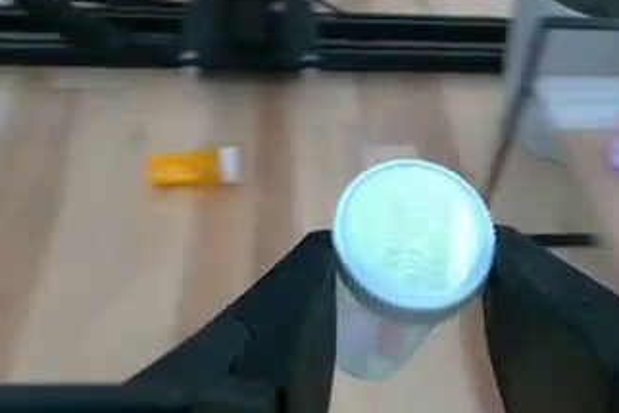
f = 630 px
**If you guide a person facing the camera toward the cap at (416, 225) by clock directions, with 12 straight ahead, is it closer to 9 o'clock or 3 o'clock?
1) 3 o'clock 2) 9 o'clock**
2

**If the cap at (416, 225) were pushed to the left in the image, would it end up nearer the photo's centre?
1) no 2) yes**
2

